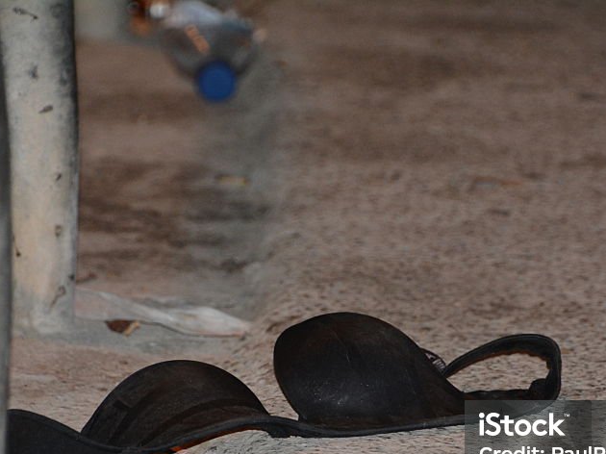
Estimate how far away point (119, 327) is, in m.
6.703
